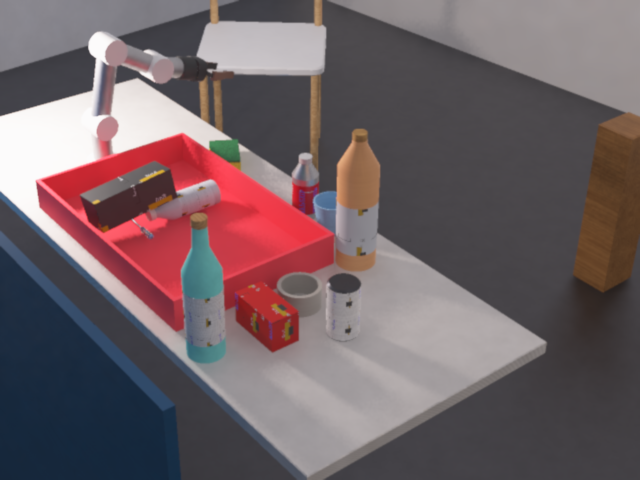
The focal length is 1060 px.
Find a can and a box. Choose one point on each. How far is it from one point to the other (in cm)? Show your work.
Can: pixel (343, 307), depth ≈ 201.5 cm
Box: pixel (267, 316), depth ≈ 200.9 cm
Difference in the image plane ≈ 14.5 cm
Depth difference = 201.5 − 200.9 = 0.6 cm
Straight-line distance = √(difference in the image plane² + depth difference²) = √(14.5² + 0.6²) = 14.5 cm
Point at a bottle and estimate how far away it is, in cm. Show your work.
Pixel: (305, 185)
Edges: (305, 153), (305, 214)
Apparent size = 214 − 153 = 61 px
Real size ≈ 14.3 cm
Distance = focal length × real size / apparent size = 1060 × 14.3 / 61 = 248.5 cm
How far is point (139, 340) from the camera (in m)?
3.042
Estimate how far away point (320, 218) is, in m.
2.362
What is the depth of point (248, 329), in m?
2.080
